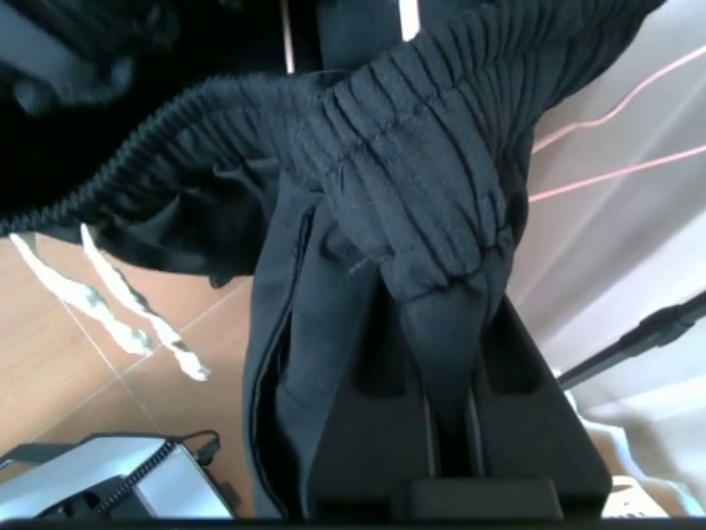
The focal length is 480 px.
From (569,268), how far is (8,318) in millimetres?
1360

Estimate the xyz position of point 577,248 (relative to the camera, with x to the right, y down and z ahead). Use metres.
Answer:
(0.462, -0.034, 0.934)

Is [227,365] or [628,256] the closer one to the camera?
[628,256]

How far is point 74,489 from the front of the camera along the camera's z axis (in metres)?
0.859

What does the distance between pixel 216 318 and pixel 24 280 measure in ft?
1.648

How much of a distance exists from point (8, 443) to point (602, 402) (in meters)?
1.410

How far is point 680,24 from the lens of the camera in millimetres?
531

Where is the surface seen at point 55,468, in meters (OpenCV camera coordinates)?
(-0.529, 0.364, 0.877)

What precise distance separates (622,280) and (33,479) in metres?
1.107

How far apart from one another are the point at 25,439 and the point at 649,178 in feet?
4.518

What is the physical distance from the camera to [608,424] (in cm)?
120.6

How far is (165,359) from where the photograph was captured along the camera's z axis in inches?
48.47

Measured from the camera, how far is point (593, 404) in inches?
46.92

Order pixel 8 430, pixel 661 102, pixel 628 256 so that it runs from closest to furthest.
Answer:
pixel 661 102 → pixel 628 256 → pixel 8 430

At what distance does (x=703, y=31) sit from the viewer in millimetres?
524

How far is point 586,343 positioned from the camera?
1074mm

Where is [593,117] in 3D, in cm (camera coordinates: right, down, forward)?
(37.3, -22.9, 70.0)

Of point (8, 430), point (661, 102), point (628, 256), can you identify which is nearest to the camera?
point (661, 102)

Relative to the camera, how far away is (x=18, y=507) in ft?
2.736

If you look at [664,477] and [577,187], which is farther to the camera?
[664,477]

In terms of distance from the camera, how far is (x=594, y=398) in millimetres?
1173

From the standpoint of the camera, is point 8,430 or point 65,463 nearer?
point 65,463

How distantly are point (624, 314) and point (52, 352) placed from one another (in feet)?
4.359
